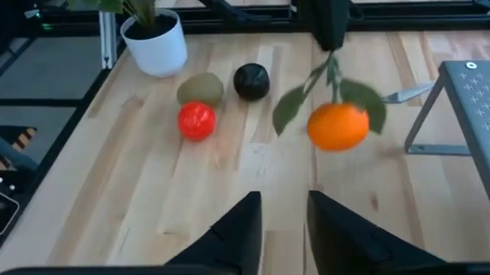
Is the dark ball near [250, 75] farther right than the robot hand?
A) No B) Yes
A) No
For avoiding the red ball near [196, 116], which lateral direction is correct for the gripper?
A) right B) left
A) right
